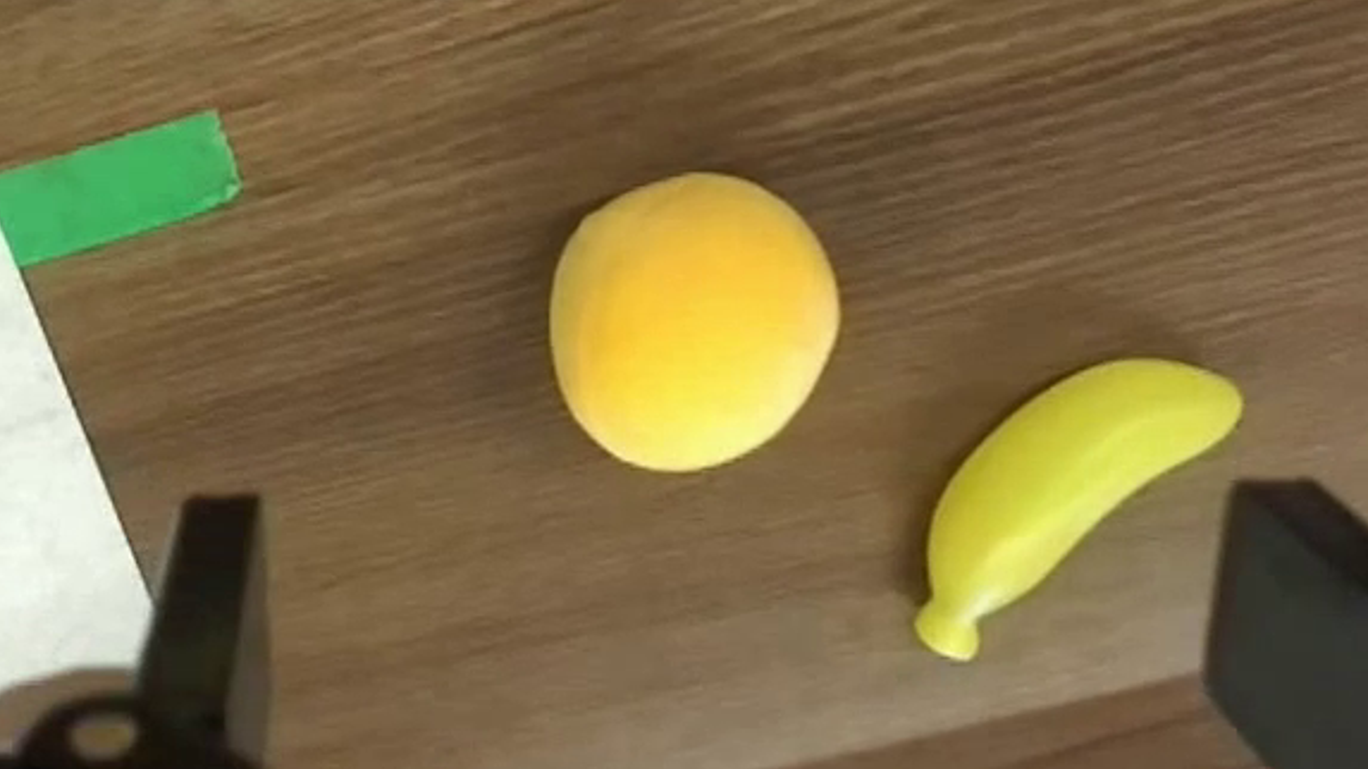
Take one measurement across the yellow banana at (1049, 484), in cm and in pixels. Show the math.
Real span ~ 8.3 cm
Opposite edges: (932, 586), (1186, 366)
Span in pixels = sqrt((1186 - 932)**2 + (586 - 366)**2) = 336 px
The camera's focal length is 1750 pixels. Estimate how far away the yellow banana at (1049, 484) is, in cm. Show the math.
Distance = focal length * real span / span in pixels = 1750 * 8.3 / 336 = 43.2 cm
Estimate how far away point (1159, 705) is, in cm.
48.5
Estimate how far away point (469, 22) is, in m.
0.425
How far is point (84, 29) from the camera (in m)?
0.426
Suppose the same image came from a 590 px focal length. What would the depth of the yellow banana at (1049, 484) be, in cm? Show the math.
Distance = focal length * real span / span in pixels = 590 * 8.3 / 336 = 14.6 cm
